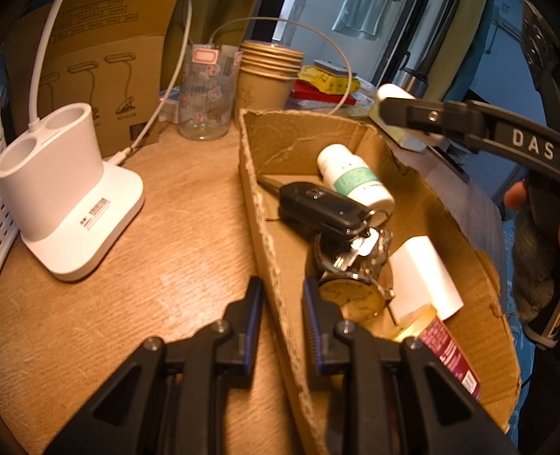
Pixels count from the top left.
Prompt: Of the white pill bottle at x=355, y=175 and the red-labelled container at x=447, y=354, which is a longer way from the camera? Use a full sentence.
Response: Of the white pill bottle at x=355, y=175 and the red-labelled container at x=447, y=354, the one farther from the camera is the white pill bottle.

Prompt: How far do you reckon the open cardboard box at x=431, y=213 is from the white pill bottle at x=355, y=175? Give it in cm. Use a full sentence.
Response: Going straight from the open cardboard box at x=431, y=213 to the white pill bottle at x=355, y=175 covers 6.6cm.

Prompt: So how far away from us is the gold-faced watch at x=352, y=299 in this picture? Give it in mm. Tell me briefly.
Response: The gold-faced watch at x=352, y=299 sits 116mm from the camera.

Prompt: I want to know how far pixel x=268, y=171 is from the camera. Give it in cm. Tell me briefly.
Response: The distance from the camera to pixel x=268, y=171 is 20.2cm.

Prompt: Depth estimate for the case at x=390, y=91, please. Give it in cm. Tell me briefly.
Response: Measured from the camera, the case at x=390, y=91 is 11.7cm away.

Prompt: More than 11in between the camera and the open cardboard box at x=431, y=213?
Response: nope

